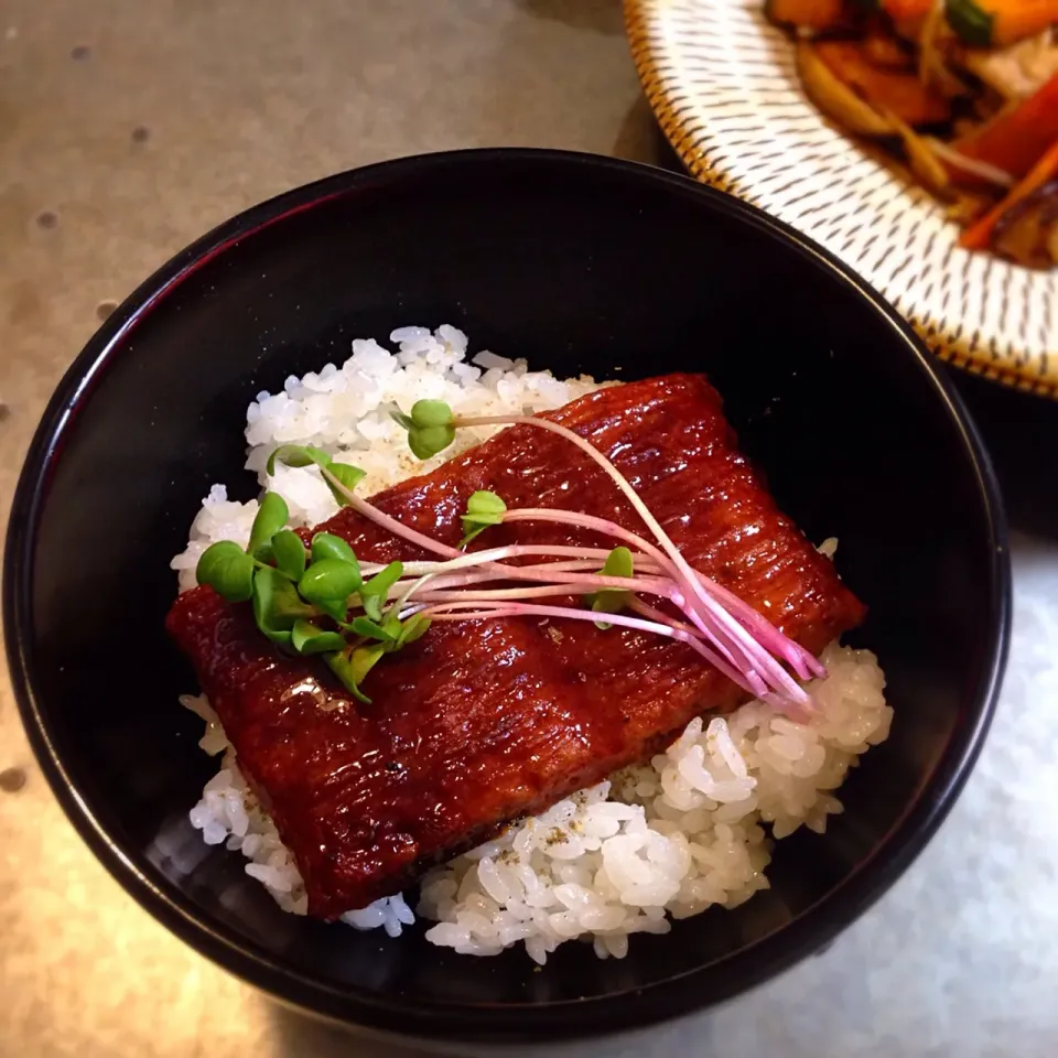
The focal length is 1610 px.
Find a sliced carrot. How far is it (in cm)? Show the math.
Location: (884, 84)
Edge pixels: (816, 45), (946, 120)
Span in pixels = sqrt((946 - 816)**2 + (120 - 45)**2) = 150 px
Actual span ~ 2.8 cm
Distance = focal length * actual span / span in pixels = 1610 * 2.8 / 150 = 30.1 cm
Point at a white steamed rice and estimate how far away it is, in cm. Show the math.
Location: (596, 828)
Edge pixels: (255, 403), (723, 905)
Span in pixels = sqrt((723 - 255)**2 + (905 - 403)**2) = 686 px
Actual span ~ 9.8 cm
Distance = focal length * actual span / span in pixels = 1610 * 9.8 / 686 = 23.0 cm
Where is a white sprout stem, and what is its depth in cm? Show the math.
Location: (686, 574)
Edge pixels: (322, 468), (805, 693)
Span in pixels = sqrt((805 - 322)**2 + (693 - 468)**2) = 533 px
Actual span ~ 7.5 cm
Distance = focal length * actual span / span in pixels = 1610 * 7.5 / 533 = 22.7 cm
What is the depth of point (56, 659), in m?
0.215
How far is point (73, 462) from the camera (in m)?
0.223
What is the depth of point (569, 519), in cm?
23.4
